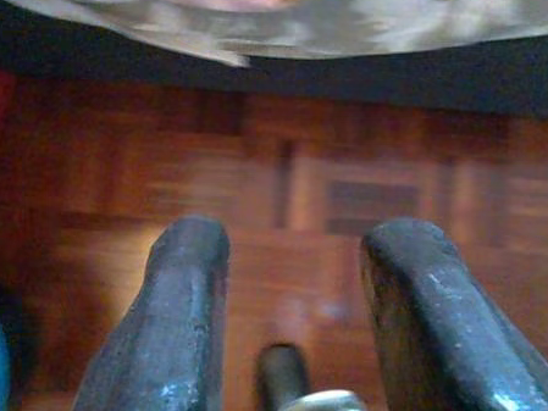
Operator: Please estimate how far the surface at (314, 35) lies from the surface at (319, 376). Answer in meters.
Robot: 0.452 metres
Operator: which is nearer, the surface at (81, 148) or the surface at (319, 376)
Robot: the surface at (319, 376)
Operator: What's the camera's distance to the surface at (388, 235) (meters)?
Robot: 0.092 metres
Operator: Find the depth of the surface at (267, 376). Answer in meters.
Robot: 0.632 metres
Operator: Give the depth of the surface at (314, 35) relative to the camera. Answer in meters.
Robot: 0.461 metres
